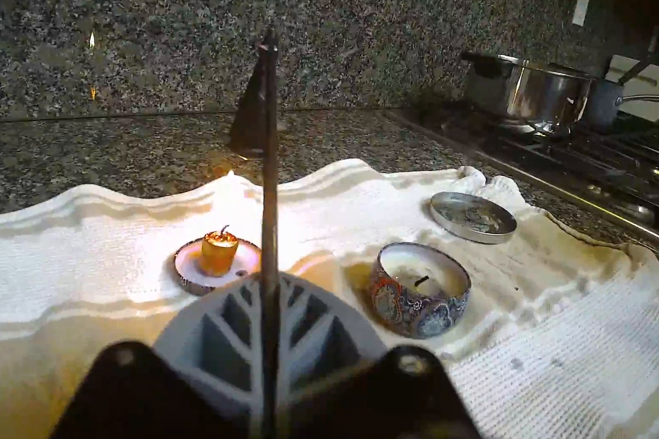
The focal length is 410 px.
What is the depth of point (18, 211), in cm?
30.1
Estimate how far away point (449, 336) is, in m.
0.239
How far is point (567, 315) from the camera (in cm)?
26.1
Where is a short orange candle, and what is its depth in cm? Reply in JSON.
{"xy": [221, 244], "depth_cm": 25.8}
